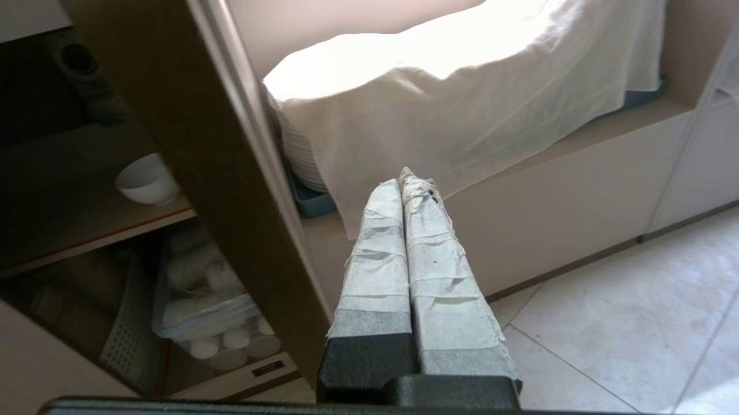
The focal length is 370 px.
Prompt: Looking at this photo, what's the depth of pixel [310, 28]?
Options: 76.3 centimetres | 35.0 centimetres
Response: 76.3 centimetres

Prompt: Please tell me the depth of pixel [318, 51] as seen from the camera.
Options: 154.8 centimetres | 72.0 centimetres | 105.6 centimetres
Response: 72.0 centimetres

Prompt: I'd like to know the distance between pixel [336, 175] and pixel [160, 287].
Options: 22.1 centimetres | 47.5 centimetres
Response: 47.5 centimetres

Prompt: What's the straight distance from pixel [69, 341] over to pixel [310, 28]?
Options: 124.3 centimetres | 71.8 centimetres
Response: 71.8 centimetres

Prompt: How far does pixel [514, 64] lie from the point of view of this shot?
Options: 34.0 centimetres | 18.3 centimetres | 9.9 centimetres | 63.3 centimetres
Response: 63.3 centimetres

Prompt: Of pixel [69, 341] and pixel [160, 287], which sits deeper in the scene?
Options: pixel [160, 287] | pixel [69, 341]
Response: pixel [160, 287]

Prompt: What distance separates pixel [336, 175] from the camera?
Options: 30.6 centimetres | 14.4 centimetres | 65.1 centimetres
Response: 65.1 centimetres

Prompt: How far apart, point to point, are pixel [318, 51] and pixel [514, 64]?
Options: 36.2 centimetres | 16.8 centimetres
Response: 36.2 centimetres

